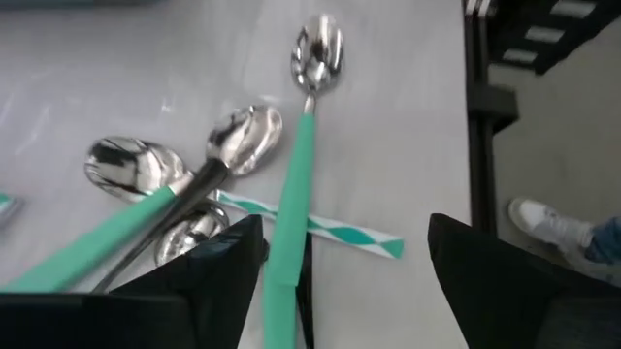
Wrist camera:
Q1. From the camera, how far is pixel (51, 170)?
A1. 8.2 in or so.

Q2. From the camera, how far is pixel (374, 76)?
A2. 9.6 in or so.

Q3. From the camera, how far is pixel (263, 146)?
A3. 8.4 in or so.

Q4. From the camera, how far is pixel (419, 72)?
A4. 9.7 in or so.

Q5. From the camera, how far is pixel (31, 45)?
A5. 9.3 in or so.

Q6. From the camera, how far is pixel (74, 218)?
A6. 7.9 in or so.

